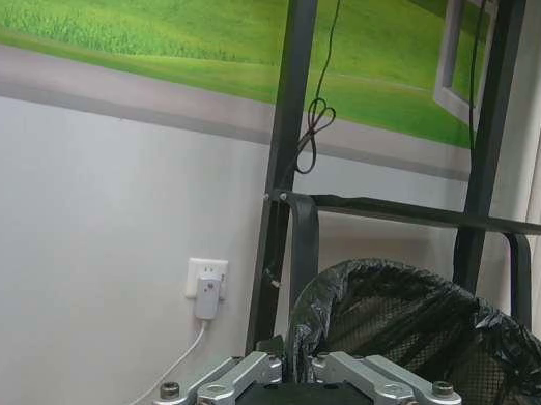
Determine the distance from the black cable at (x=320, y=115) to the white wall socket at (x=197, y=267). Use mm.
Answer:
About 400 mm
